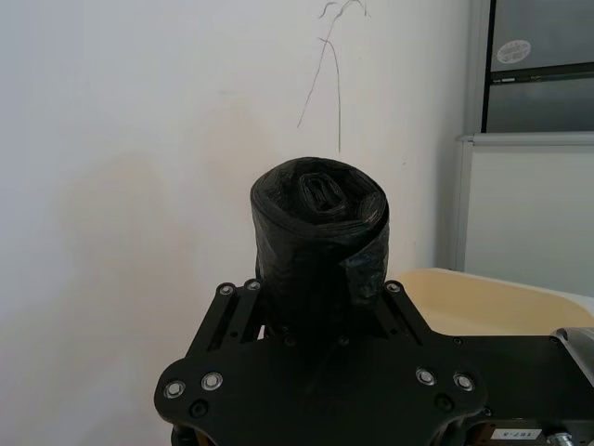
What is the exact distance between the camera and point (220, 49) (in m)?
0.25

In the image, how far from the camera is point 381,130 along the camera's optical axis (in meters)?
0.52

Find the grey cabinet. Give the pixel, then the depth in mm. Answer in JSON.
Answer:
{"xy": [540, 58], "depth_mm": 1017}

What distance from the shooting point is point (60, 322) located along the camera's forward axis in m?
0.18

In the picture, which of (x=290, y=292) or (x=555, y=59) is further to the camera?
(x=555, y=59)

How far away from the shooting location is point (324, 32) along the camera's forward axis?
36.2 centimetres

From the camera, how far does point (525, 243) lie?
80.3cm

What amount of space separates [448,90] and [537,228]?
1.191 ft

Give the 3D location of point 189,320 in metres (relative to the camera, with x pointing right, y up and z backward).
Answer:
(-0.074, -0.067, -0.253)

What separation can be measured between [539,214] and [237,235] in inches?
29.34

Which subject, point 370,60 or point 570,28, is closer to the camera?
point 370,60

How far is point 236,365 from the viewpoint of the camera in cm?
11.6

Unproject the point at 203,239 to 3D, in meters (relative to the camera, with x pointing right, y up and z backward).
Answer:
(-0.066, -0.011, -0.261)

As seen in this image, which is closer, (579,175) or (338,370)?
(338,370)

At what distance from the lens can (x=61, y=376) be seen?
7.11 inches

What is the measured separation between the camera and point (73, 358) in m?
0.18

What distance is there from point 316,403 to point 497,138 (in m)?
0.82

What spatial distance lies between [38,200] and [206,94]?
125 millimetres
